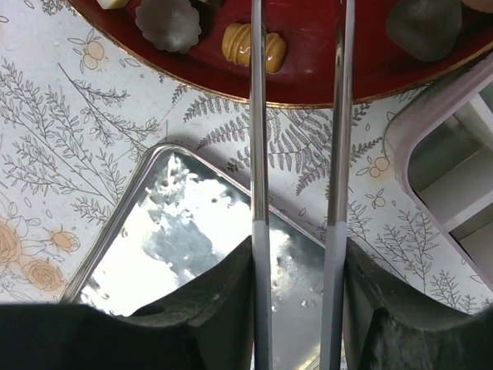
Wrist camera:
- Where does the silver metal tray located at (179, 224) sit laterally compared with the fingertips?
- left by 80 mm
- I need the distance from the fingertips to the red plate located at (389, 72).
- 101 mm
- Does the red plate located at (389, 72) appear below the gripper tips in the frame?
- no
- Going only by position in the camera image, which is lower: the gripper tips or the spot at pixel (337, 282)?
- the spot at pixel (337, 282)
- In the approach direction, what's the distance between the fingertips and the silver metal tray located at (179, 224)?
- 58 mm
